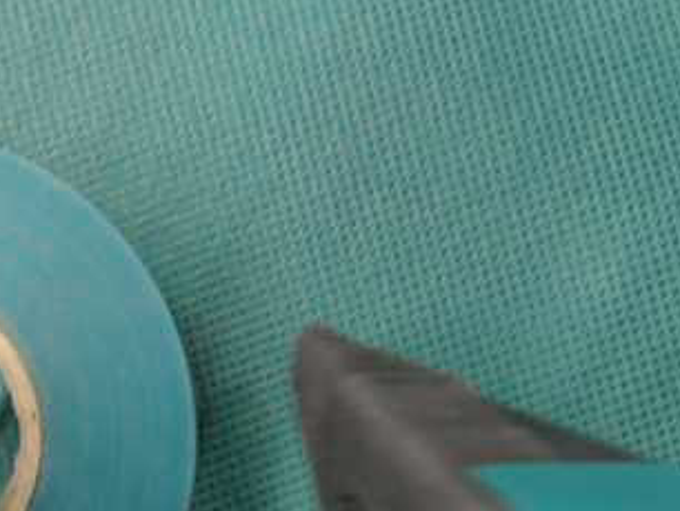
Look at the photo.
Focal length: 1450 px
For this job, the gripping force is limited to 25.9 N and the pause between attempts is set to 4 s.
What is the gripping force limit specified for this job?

The gripping force limit is 25.9 N.

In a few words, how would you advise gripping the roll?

Grasp it gently across its rim.

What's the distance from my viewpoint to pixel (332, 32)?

18.7 cm.

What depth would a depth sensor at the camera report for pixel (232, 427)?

17.9 cm.

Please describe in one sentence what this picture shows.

A blue roll with a pale core lies on a teal textured fabric surface, with a dark gripper tip visible at the lower edge.

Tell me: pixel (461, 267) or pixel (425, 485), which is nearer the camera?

Pixel (425, 485).

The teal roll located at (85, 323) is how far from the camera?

16.0 cm.

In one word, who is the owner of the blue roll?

Unknown

